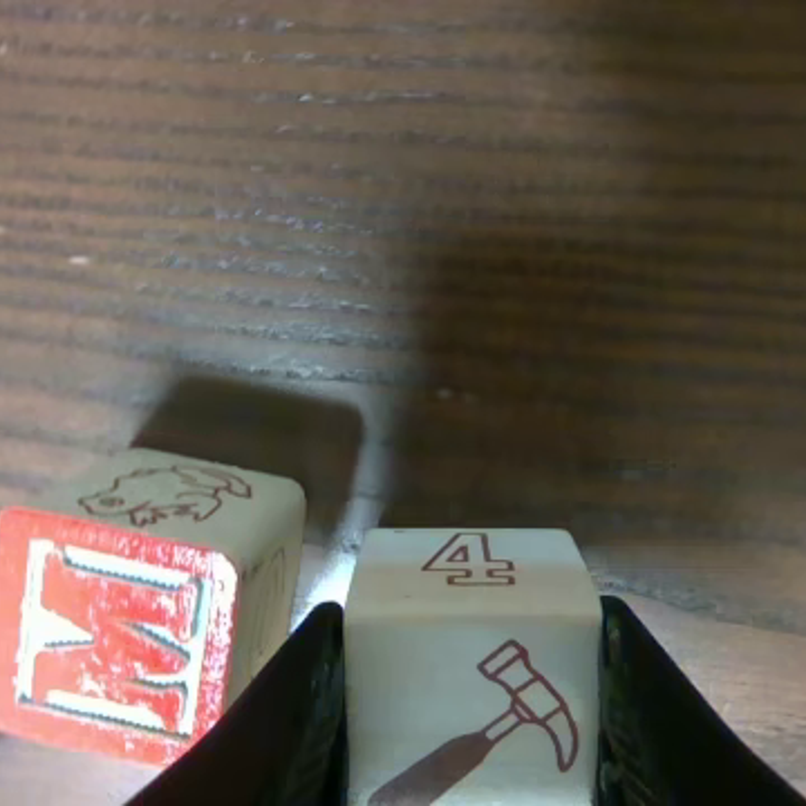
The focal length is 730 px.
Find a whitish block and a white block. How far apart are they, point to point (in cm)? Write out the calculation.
Whitish block: at (148, 556), depth ≈ 8.6 cm
White block: at (473, 603), depth ≈ 8.4 cm
Gap across the image ≈ 3.9 cm
Depth gap = 8.6 − 8.4 = 0.2 cm
Distance = √(gap across the image² + depth gap²) = √(3.9² + 0.2²) = 3.9 cm
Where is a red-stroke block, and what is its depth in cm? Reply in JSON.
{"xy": [115, 596], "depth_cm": 8.7}
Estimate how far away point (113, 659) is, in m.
0.088
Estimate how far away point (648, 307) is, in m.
0.106
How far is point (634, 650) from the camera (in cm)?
7.8
